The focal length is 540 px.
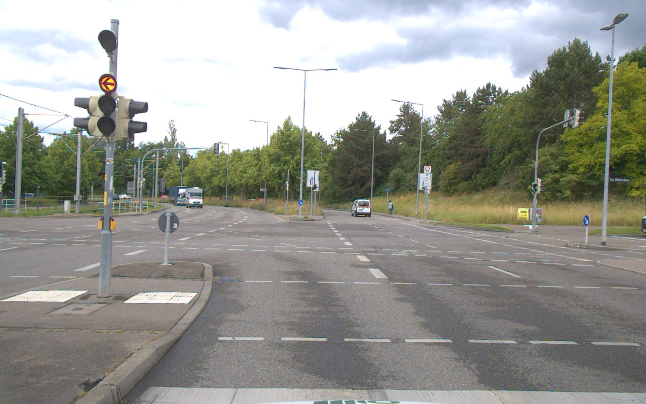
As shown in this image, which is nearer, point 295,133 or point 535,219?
point 535,219

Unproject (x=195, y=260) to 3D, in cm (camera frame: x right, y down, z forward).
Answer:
(-319, 140, 1302)

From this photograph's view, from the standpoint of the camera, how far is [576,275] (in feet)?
38.1

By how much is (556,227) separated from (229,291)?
30.9 meters

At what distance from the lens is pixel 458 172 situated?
71080 millimetres

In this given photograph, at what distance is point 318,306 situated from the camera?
787 cm

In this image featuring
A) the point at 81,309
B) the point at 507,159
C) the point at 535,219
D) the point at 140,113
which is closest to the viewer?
the point at 81,309

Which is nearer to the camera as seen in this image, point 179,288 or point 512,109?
point 179,288

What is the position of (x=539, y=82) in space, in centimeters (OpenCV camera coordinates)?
(2103, -1103, 5416)

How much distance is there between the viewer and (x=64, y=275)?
1030 centimetres

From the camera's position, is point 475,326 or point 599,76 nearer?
point 475,326

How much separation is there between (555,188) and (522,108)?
17640 mm

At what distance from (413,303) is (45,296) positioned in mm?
5476

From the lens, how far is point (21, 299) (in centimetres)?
778

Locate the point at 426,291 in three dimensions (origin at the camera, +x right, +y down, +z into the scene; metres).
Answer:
(1.69, 1.51, 9.34)

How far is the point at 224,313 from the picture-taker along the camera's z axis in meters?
7.27

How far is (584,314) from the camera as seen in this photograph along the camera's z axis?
7640 millimetres

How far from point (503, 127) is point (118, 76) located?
6004 cm

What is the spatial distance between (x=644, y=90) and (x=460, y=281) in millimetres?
45440

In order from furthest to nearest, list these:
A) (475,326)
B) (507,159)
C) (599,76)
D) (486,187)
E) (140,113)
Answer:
(486,187)
(507,159)
(599,76)
(140,113)
(475,326)

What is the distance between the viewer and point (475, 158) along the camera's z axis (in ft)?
240

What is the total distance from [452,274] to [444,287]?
1.72 meters

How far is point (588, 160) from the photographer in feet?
155
